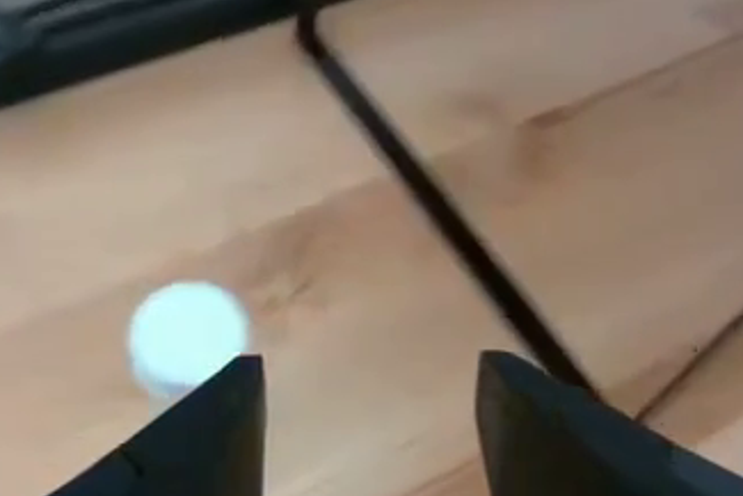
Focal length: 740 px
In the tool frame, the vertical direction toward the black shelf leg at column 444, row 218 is down.
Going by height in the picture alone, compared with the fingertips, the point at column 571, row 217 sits higher.
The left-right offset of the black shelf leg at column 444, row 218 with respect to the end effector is 40 mm right.
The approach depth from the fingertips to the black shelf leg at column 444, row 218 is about 157 mm.
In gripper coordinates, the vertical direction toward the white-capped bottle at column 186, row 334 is down.
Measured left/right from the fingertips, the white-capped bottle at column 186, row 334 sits 47 mm left.
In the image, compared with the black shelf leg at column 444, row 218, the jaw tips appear lower.
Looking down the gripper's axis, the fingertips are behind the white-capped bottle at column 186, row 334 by 112 mm.
